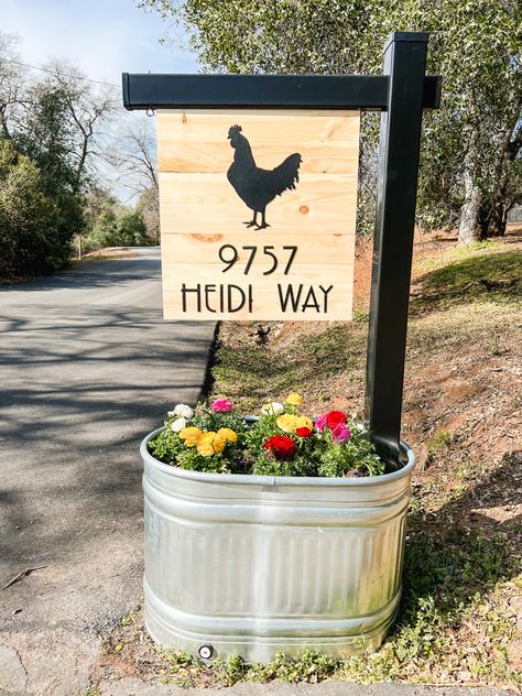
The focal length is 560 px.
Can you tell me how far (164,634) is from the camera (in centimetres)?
227

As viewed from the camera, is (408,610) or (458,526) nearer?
(408,610)

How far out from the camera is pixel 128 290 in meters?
16.3

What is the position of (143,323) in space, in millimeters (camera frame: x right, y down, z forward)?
(-2212, -467, 10625)

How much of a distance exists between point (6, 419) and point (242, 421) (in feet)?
11.4

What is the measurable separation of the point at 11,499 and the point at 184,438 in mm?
1956

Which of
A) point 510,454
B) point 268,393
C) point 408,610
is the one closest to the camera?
point 408,610

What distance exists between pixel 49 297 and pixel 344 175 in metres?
13.3

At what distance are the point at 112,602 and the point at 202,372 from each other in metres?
4.74

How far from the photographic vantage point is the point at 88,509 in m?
3.54

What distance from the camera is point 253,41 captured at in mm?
7809

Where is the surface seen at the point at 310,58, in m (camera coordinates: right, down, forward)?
(0.67, -3.98, 7.75)

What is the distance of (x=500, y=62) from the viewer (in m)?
6.06

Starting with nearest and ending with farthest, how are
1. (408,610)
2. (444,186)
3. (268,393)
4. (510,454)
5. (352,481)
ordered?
(352,481), (408,610), (510,454), (268,393), (444,186)

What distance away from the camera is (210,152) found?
7.36 feet

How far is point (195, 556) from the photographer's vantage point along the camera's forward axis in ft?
6.95

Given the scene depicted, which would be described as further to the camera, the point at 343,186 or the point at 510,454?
the point at 510,454

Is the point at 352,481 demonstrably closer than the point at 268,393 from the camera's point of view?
Yes

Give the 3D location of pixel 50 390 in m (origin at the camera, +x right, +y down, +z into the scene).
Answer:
(-2.32, 0.47, 6.21)

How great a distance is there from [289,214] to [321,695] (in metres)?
1.83

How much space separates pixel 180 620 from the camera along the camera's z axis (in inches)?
86.5

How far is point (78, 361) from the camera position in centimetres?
754

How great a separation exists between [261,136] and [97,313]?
9.96 metres
